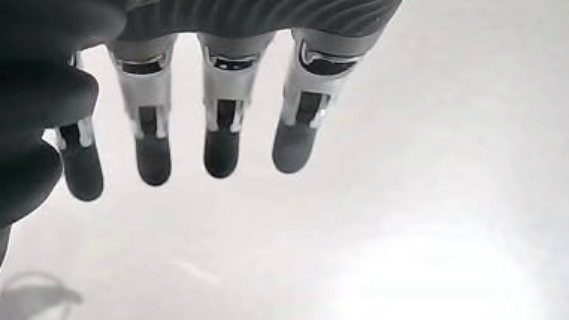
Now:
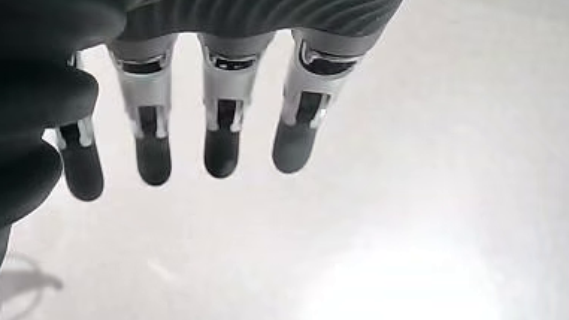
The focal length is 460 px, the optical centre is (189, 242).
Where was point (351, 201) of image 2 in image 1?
[379, 185]
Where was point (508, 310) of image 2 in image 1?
[553, 286]
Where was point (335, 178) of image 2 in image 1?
[360, 164]
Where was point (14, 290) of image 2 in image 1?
[43, 301]
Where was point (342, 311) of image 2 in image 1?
[378, 300]
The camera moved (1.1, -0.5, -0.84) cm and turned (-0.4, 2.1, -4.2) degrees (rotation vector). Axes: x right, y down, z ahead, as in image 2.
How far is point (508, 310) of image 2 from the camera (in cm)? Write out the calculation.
Match in image 1: (553, 286)
Lens distortion: small
Corrected for the turn = (553, 286) rotated by (0.4, -2.1, 4.2) degrees = (522, 307)
Disparity in x = 522 - 508 = 14 px
Pixels from centre = 522 - 189 = 333 px
Depth = (focal length * move right - pixels from centre * move ahead) / disparity = (460 * 1.1 - 333 * (-0.84)) / 14 = (506 - (-279.72)) / 14 = 785.72 / 14 = 56.1 cm
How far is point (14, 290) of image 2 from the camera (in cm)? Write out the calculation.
Match in image 1: (43, 301)
Lens distortion: small
Corrected for the turn = (43, 301) rotated by (0.4, -2.1, 4.2) degrees = (20, 287)
Disparity in x = 20 - 14 = 6 px, too small to triangulate
Depth ~ 58.7 cm
